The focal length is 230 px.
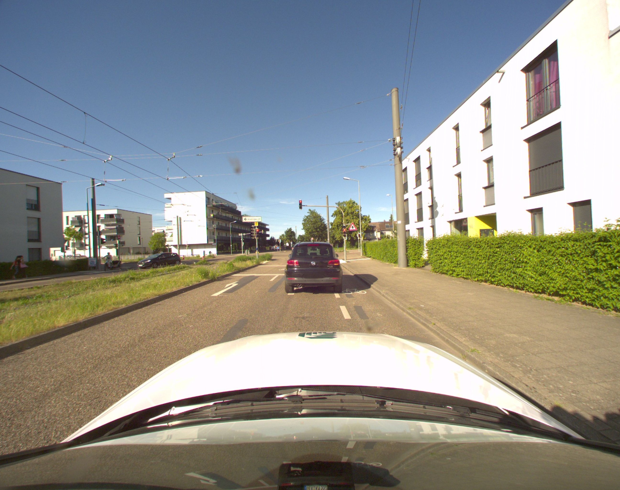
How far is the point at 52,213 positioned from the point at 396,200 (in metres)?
32.6

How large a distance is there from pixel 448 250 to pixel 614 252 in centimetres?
503

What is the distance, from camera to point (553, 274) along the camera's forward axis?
514 centimetres

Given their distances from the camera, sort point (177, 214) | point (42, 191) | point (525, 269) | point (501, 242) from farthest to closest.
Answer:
1. point (177, 214)
2. point (42, 191)
3. point (501, 242)
4. point (525, 269)

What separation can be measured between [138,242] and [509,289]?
84169 mm

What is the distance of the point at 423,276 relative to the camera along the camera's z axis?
360 inches

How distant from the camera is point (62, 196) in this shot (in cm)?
2437

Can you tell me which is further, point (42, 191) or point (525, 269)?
point (42, 191)

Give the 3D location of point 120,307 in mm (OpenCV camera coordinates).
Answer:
(-4714, 1518, 5634)

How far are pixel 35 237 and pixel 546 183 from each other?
37572mm

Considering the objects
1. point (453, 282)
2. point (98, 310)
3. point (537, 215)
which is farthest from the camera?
point (537, 215)

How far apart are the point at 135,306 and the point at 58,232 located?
28414 millimetres

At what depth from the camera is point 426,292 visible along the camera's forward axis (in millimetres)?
6501

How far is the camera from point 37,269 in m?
18.5

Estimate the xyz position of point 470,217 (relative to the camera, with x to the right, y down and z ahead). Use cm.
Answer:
(868, -143, 1286)

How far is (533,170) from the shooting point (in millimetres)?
9340

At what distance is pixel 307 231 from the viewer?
7019 cm

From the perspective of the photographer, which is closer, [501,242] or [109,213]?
[501,242]

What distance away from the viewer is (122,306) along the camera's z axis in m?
5.65

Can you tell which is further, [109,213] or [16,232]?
[109,213]

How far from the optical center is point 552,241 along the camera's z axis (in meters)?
5.13

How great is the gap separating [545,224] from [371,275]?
6732 millimetres

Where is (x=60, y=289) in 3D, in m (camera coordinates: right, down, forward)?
(-11.21, 2.02, 10.25)
